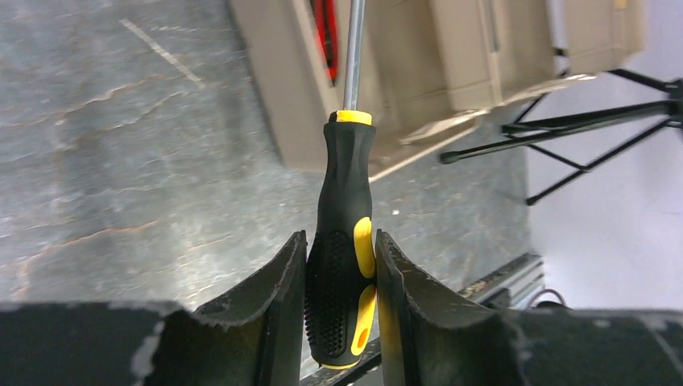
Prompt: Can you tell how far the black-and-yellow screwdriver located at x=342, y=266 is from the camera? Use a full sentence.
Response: Measured from the camera, the black-and-yellow screwdriver located at x=342, y=266 is 125 mm away.

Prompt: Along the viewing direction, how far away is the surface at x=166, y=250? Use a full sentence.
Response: From where the picture was taken, the surface at x=166, y=250 is about 270 mm away.

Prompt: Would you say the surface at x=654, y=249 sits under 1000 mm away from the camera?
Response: yep

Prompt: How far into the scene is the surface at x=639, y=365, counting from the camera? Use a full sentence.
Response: Judging by eye, the surface at x=639, y=365 is 31 mm from the camera.

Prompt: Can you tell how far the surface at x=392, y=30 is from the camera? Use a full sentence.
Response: In this image, the depth of the surface at x=392, y=30 is roughly 409 mm.

